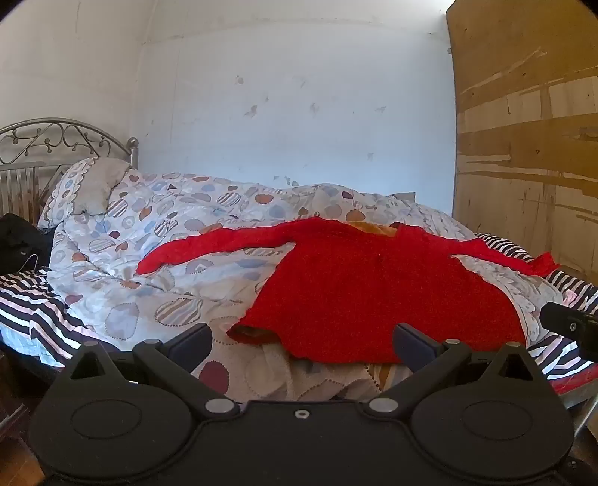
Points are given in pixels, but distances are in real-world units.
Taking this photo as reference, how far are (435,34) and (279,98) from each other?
1.24m

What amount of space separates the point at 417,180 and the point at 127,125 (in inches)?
83.36

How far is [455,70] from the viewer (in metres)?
1.41

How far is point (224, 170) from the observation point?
1.75 m

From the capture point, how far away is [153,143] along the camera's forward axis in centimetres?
170.1

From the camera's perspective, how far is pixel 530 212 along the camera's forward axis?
0.93m

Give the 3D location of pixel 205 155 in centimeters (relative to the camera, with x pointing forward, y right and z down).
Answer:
(172.4, -66.0, -69.5)

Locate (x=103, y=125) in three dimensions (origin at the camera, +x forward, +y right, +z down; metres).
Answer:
(1.352, -1.322, -0.884)

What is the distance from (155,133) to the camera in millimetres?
1678

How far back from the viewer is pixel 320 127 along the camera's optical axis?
1.64 m

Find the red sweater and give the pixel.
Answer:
(374, 284)

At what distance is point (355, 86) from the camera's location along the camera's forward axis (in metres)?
1.53

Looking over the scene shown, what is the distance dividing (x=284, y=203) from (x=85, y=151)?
4.432ft

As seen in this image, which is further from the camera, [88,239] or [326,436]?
[88,239]

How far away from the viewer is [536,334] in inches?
13.85

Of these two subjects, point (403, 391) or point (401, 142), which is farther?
point (401, 142)

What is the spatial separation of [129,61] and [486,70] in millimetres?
2397

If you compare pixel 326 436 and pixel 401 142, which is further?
pixel 401 142

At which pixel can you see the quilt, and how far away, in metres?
(133, 246), 0.751 metres
